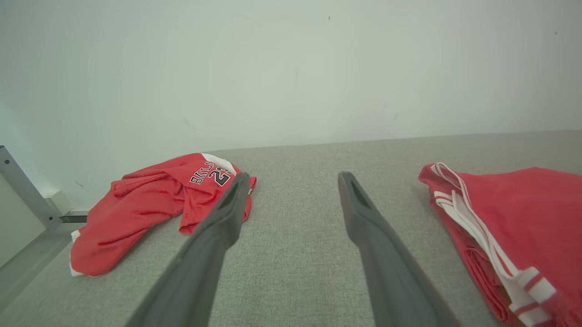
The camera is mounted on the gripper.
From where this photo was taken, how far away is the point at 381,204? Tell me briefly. Depth: 274 mm.
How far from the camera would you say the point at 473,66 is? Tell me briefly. It's roughly 535 mm from the lens.
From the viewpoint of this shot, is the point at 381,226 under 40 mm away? No.
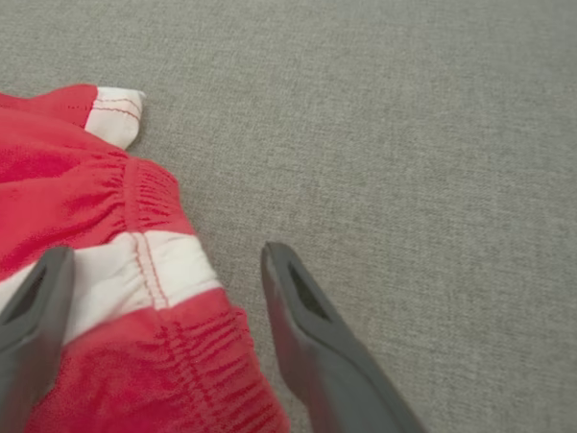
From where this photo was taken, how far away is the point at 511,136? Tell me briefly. Depth: 202 mm.
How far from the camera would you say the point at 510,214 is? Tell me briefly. It's roughly 180 mm from the lens.
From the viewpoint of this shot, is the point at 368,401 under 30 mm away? No.
